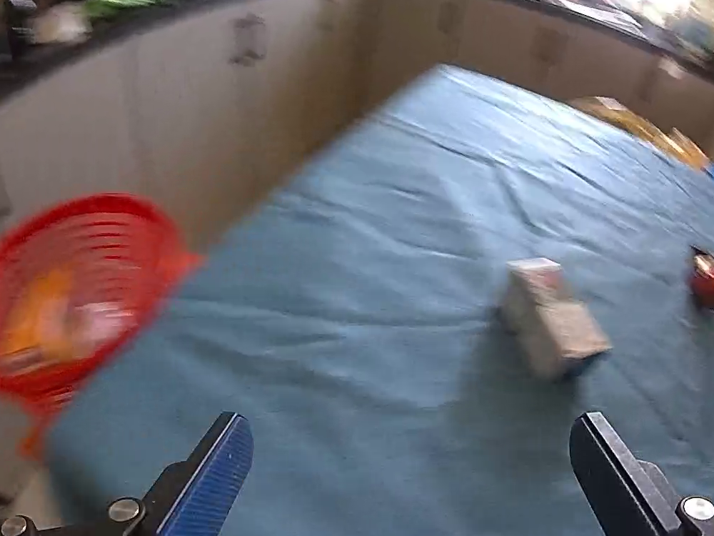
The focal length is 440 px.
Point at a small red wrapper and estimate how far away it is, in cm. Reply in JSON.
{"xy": [706, 284], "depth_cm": 34.7}
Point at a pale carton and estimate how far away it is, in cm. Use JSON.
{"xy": [550, 321], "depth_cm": 26.2}
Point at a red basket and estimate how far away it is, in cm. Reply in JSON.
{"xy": [57, 286], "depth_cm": 28.8}
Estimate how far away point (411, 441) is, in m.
0.228
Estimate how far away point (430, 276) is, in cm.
31.6
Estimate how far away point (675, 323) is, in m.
0.331
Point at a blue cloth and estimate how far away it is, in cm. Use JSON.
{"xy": [343, 392], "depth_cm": 24.1}
